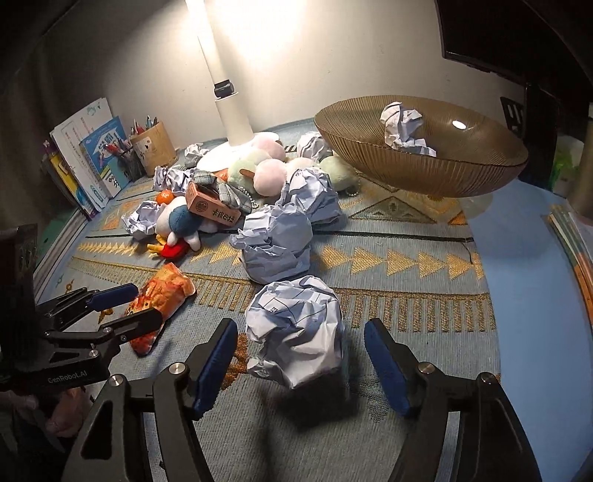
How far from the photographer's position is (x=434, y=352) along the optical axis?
120 millimetres

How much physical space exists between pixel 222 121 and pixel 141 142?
231 millimetres

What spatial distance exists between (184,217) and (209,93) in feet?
1.185

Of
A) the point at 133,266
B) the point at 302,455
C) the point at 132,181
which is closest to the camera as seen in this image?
the point at 302,455

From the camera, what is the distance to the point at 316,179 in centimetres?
19.0

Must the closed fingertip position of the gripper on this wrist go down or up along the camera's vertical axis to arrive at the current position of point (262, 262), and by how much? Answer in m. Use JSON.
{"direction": "up", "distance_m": 0.037}

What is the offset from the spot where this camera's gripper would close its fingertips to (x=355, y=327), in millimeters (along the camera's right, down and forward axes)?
(36, 6, 16)

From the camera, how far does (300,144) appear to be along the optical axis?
26.5cm

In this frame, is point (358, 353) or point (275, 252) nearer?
point (358, 353)

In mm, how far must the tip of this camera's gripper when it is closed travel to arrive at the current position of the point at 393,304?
68

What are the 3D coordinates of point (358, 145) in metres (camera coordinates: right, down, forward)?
(0.048, -0.096, 0.163)

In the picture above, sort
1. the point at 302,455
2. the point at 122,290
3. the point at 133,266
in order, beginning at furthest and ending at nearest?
the point at 133,266, the point at 122,290, the point at 302,455

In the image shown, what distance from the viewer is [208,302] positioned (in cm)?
18.2

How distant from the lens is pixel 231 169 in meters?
0.255

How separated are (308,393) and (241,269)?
11.9 centimetres

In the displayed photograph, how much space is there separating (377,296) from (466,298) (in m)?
0.071

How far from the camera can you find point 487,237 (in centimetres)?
16.3

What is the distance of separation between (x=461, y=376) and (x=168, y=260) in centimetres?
29.2

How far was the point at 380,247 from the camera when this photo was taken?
0.603 feet

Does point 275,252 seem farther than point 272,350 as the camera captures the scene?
Yes

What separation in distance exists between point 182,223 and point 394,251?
0.202m

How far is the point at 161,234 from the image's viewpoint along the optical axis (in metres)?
0.231

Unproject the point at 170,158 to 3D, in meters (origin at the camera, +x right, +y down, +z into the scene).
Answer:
(-0.318, -0.256, 0.454)

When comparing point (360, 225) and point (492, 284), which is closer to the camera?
point (492, 284)

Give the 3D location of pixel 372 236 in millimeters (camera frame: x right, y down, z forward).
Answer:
(64, -24, 193)

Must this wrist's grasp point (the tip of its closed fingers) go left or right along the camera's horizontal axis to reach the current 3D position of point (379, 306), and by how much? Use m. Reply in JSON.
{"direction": "right", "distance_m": 0.054}

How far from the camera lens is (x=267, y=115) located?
391 millimetres
